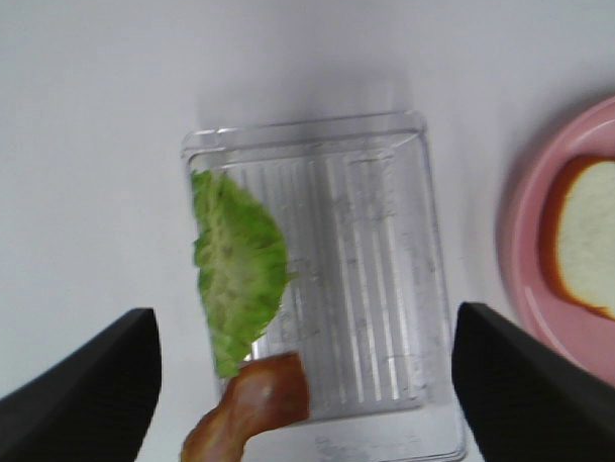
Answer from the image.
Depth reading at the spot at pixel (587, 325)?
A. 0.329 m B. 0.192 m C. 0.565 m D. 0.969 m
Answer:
A. 0.329 m
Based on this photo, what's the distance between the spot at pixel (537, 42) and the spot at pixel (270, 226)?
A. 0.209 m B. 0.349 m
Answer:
A. 0.209 m
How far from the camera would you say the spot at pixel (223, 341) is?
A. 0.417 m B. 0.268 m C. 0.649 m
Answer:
B. 0.268 m
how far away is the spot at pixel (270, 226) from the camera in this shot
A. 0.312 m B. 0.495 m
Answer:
A. 0.312 m
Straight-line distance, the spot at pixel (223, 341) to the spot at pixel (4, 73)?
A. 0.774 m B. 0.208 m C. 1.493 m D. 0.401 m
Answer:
B. 0.208 m
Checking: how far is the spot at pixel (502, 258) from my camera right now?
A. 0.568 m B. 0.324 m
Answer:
B. 0.324 m
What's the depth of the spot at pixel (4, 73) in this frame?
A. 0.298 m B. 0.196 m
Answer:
A. 0.298 m
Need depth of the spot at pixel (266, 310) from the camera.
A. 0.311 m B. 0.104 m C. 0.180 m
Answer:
A. 0.311 m
